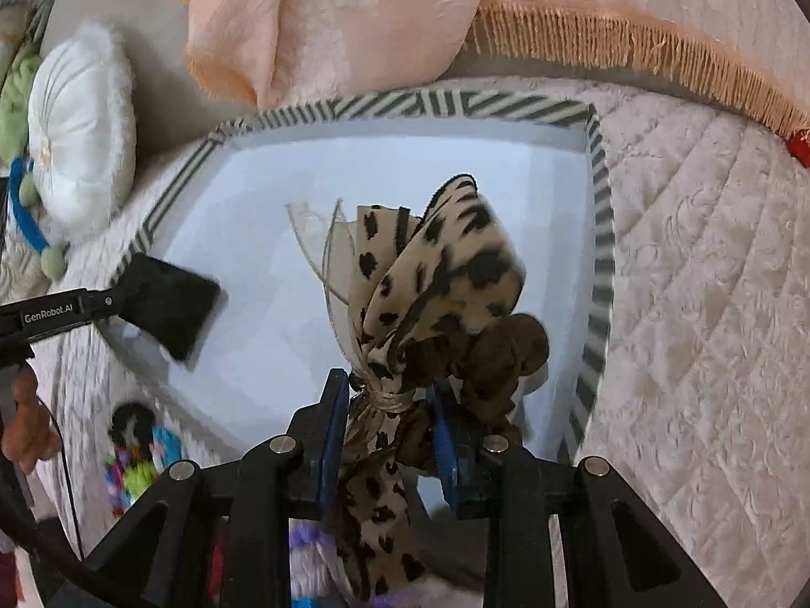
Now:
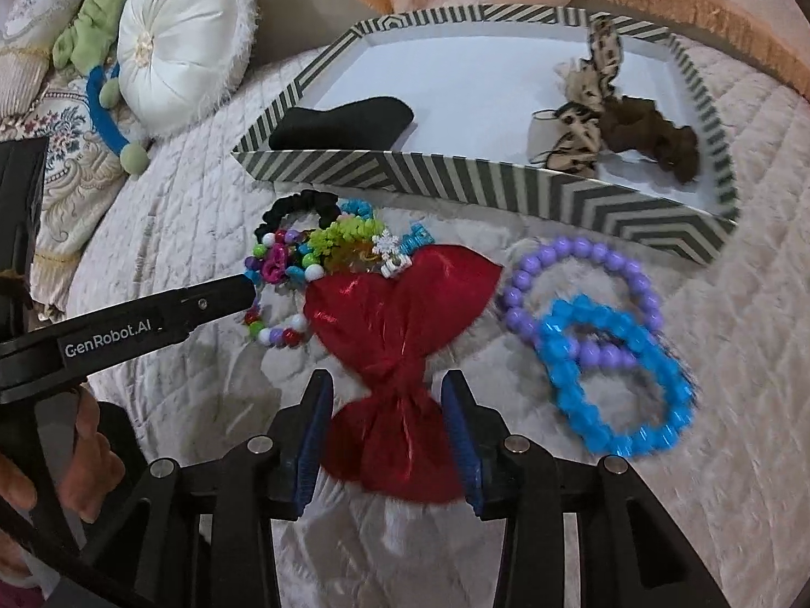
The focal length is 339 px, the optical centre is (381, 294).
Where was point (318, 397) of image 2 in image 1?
on the gripper
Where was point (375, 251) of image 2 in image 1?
hidden
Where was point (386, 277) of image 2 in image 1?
hidden
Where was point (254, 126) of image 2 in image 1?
hidden
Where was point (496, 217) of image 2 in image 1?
hidden
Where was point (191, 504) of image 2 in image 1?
on the gripper
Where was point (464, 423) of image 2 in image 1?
on the gripper
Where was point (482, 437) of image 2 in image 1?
on the gripper
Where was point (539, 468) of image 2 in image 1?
on the gripper
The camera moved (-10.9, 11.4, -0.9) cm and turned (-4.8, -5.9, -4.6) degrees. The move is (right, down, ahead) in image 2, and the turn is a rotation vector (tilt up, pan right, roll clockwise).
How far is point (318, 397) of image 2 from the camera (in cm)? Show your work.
In image 1: it moves with the camera, so can't triangulate
Estimated depth ≈ 10.1 cm
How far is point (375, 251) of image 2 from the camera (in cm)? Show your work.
In image 1: hidden, so can't triangulate
Estimated depth ≈ 14.8 cm
